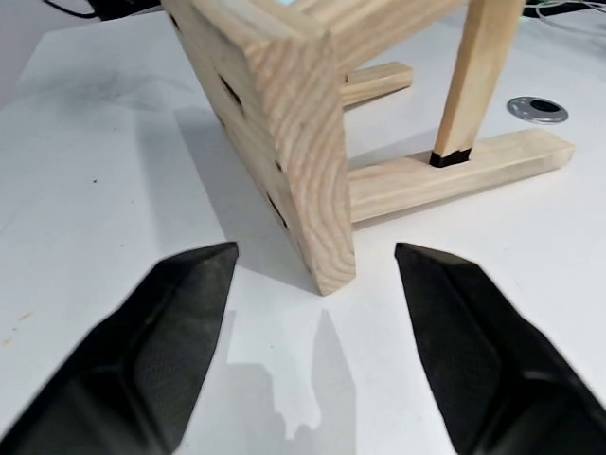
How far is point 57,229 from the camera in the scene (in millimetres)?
225

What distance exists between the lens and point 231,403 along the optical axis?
0.466ft

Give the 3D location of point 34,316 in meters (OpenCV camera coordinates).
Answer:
(-0.171, 0.047, 0.178)

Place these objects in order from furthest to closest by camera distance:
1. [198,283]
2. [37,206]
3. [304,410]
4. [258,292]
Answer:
[37,206] > [258,292] > [304,410] > [198,283]

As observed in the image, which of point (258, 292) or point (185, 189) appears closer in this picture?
point (258, 292)

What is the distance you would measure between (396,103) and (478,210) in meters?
0.178

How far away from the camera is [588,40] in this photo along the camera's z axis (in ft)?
1.471

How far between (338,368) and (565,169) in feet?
0.836

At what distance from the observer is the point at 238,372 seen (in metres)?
0.151

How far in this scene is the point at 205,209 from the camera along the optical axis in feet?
0.759

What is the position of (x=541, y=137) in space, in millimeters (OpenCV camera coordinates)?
(197, -87, 242)

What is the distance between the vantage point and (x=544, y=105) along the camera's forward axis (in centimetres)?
30.5

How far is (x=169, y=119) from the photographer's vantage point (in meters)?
0.329

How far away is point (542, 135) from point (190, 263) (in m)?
0.302

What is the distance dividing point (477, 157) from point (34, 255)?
0.339 meters

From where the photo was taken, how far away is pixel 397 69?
1.125 ft

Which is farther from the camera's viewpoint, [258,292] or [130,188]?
[130,188]

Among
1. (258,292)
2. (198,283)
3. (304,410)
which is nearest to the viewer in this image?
(198,283)

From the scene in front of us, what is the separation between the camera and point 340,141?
0.108m

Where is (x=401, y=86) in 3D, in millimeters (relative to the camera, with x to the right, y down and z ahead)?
(114, -186, 347)

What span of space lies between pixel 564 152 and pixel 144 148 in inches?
14.99

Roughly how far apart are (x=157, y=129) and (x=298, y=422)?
0.319m
